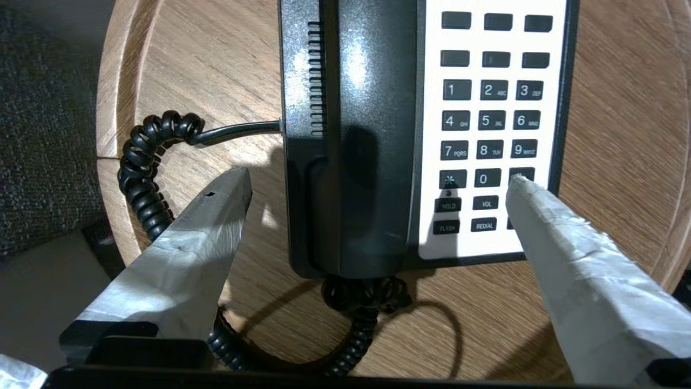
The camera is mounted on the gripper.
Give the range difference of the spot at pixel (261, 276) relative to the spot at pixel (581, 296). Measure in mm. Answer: about 125 mm
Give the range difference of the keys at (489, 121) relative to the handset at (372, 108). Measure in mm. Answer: about 33 mm
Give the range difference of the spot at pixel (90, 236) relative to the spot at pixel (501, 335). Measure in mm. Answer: about 181 mm
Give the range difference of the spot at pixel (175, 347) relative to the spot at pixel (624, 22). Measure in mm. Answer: about -176 mm
